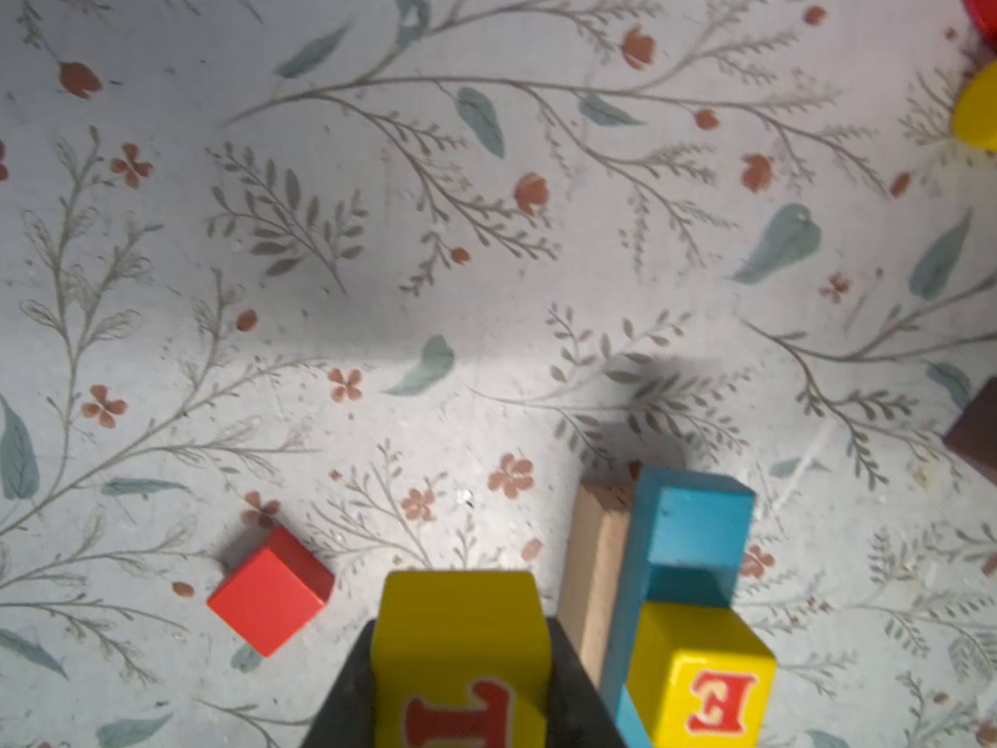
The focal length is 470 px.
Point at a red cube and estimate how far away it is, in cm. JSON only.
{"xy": [275, 592], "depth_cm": 16.4}
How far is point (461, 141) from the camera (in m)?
0.154
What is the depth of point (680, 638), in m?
0.125
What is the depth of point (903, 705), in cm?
20.5
